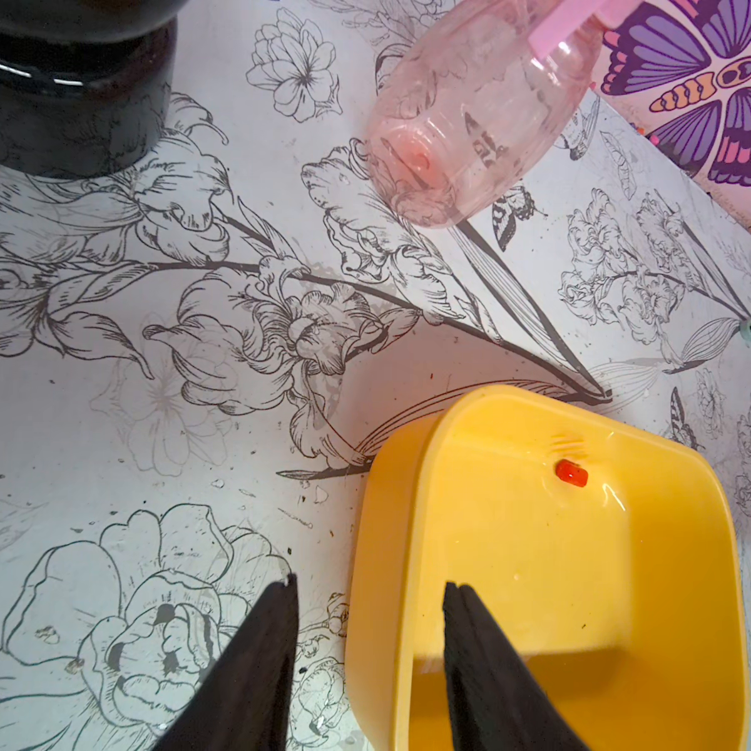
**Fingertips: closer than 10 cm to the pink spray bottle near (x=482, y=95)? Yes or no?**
no

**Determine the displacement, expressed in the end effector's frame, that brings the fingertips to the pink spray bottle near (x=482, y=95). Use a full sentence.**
The fingertips will meet the pink spray bottle near (x=482, y=95) after a gripper-frame move of 5 cm right, 11 cm up and 16 cm forward.

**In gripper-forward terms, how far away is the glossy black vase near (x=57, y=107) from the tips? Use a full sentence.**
Looking down the gripper's axis, the fingertips are behind the glossy black vase near (x=57, y=107) by 10 cm.

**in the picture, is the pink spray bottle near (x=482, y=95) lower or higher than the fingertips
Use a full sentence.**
The pink spray bottle near (x=482, y=95) is higher in the picture.

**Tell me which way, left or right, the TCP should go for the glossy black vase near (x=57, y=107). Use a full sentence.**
Measured against the claw, the glossy black vase near (x=57, y=107) lies left.

